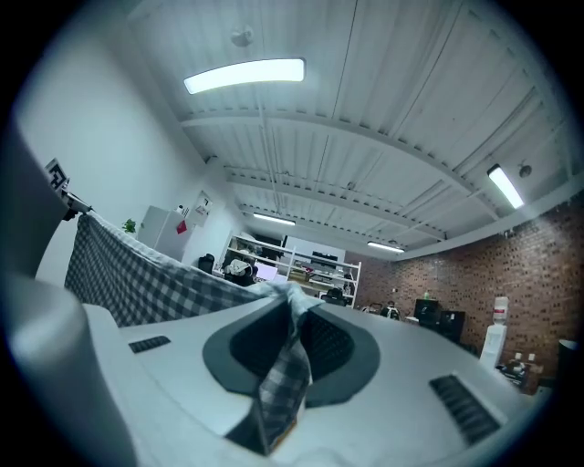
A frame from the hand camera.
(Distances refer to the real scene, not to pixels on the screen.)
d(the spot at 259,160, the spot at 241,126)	2 feet.
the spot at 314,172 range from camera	7 feet.
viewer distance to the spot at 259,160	7 feet.
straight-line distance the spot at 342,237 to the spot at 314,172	8 feet.
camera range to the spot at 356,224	11 feet.
